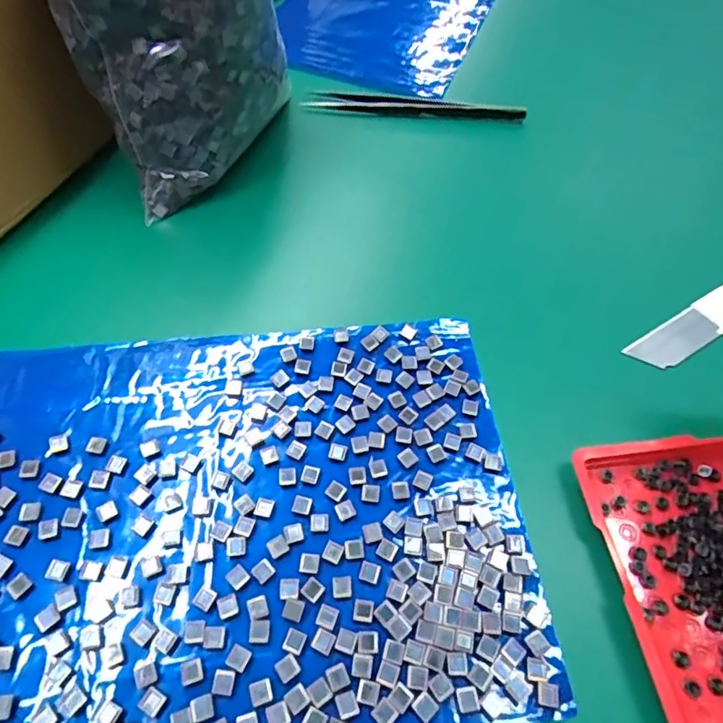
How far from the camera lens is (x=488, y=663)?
0.164 meters

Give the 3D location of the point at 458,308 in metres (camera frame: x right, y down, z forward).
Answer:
(0.118, -0.065, 0.655)

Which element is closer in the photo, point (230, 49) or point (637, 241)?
point (230, 49)

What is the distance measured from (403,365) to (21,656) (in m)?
0.163

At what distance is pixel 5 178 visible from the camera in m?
0.248

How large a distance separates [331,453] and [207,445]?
4.7 centimetres

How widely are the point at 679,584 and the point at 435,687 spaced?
9.0 cm

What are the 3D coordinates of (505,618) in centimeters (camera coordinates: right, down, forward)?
(4.6, 8.2, 17.2)

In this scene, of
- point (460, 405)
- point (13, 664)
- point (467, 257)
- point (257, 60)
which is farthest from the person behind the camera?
point (467, 257)

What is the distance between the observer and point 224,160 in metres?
0.270

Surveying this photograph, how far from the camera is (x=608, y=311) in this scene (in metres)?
0.690

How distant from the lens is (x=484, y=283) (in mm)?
630

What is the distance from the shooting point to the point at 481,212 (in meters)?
0.543

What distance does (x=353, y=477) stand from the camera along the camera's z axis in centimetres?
19.7

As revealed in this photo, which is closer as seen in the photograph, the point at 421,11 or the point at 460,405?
the point at 460,405

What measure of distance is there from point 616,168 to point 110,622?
67.1cm

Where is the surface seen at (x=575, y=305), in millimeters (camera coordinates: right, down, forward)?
(271, -71, 677)

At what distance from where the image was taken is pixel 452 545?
0.185m

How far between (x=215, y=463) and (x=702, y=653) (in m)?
0.174

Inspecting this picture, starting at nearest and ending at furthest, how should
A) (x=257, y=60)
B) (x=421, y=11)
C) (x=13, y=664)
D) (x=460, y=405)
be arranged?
(x=13, y=664) < (x=460, y=405) < (x=257, y=60) < (x=421, y=11)

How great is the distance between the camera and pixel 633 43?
1.420 ft

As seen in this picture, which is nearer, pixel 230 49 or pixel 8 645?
pixel 8 645

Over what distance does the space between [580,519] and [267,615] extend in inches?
4.54
